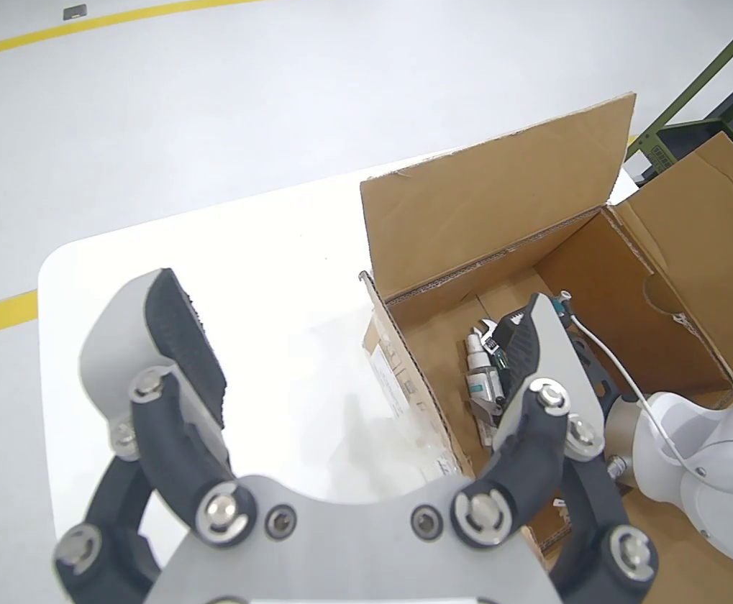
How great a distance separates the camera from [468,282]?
0.402m

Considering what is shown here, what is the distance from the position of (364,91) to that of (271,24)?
0.663 metres

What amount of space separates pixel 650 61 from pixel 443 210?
267.5cm

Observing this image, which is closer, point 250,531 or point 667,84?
point 250,531

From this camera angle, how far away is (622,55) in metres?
1.867

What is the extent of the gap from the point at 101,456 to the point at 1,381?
925 millimetres

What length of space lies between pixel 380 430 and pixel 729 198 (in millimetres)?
450

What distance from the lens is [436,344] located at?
1.570 feet

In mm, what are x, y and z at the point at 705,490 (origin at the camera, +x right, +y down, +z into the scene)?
(206, 116, 202)

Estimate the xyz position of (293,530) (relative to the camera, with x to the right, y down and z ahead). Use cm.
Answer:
(-1.3, 4.0, 6.1)

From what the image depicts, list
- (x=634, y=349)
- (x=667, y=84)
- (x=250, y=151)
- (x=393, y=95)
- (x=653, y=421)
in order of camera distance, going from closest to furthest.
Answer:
(x=653, y=421), (x=634, y=349), (x=250, y=151), (x=393, y=95), (x=667, y=84)

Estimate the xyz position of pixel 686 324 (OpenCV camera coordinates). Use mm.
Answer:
(345, 25, 361)

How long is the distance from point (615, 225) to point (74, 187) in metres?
1.597

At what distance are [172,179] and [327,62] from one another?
0.929 meters

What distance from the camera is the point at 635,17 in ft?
6.777

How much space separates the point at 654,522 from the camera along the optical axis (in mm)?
267

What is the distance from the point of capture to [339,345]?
18.41 inches

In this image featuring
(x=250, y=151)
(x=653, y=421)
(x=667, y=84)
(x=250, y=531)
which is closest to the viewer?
(x=250, y=531)

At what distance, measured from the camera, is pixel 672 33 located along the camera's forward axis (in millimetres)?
2062

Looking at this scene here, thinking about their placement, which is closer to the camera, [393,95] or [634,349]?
[634,349]

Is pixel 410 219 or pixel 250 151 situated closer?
pixel 410 219

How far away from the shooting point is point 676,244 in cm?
35.9

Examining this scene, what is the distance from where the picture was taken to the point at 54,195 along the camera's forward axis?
1.136 m
